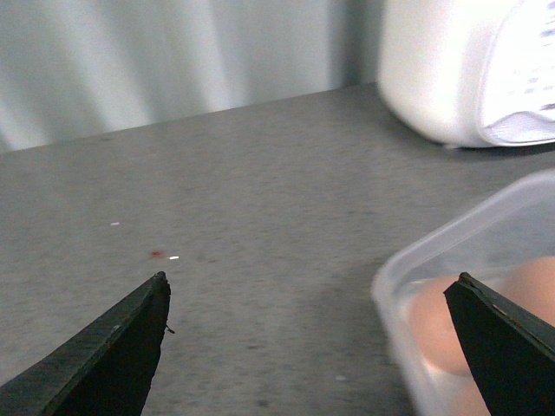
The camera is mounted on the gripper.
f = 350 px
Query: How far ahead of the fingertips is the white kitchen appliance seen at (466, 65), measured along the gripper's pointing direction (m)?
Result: 0.214 m
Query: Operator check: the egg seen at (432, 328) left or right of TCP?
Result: right
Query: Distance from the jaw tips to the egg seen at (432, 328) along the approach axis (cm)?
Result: 2.0 cm
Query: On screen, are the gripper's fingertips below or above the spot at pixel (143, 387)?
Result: above
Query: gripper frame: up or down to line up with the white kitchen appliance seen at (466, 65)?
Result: up
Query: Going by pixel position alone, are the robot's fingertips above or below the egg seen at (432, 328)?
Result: above
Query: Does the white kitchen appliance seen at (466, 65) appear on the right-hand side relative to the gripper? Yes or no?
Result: yes
